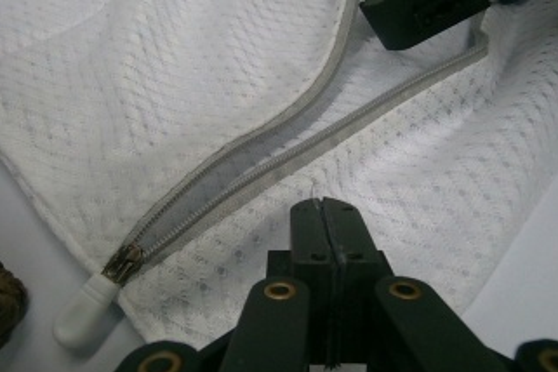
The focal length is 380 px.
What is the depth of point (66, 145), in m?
0.131
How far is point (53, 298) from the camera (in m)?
0.105
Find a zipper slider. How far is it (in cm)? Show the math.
Pixel: (124, 265)
Edges: (110, 278), (140, 249)
Apparent size = sqrt((140 - 110)**2 + (278 - 249)**2) = 42 px
True size ~ 1.1 cm
Distance = focal length * true size / apparent size = 380 * 1.1 / 42 = 10.0 cm
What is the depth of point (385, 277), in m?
0.077
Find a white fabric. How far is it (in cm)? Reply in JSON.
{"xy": [106, 91], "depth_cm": 14.3}
